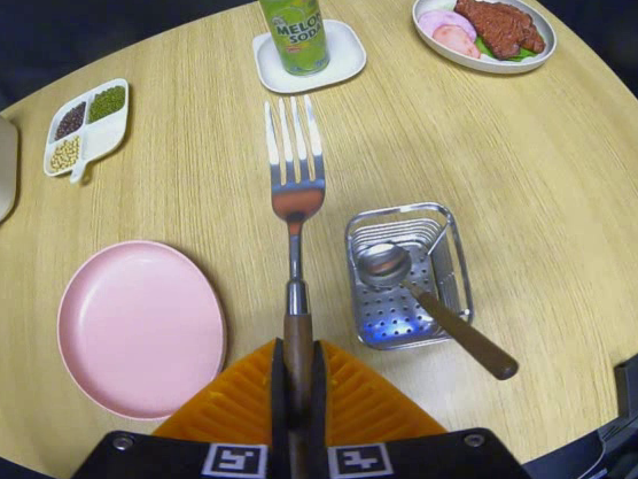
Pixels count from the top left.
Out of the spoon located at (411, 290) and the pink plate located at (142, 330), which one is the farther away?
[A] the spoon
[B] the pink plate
B
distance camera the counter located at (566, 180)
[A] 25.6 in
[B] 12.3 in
B
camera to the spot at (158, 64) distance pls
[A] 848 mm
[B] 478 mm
B
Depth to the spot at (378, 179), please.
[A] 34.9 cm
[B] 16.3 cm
A
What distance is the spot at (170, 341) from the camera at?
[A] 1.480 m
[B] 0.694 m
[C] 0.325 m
C
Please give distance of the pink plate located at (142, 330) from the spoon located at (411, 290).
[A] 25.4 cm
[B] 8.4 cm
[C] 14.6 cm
A
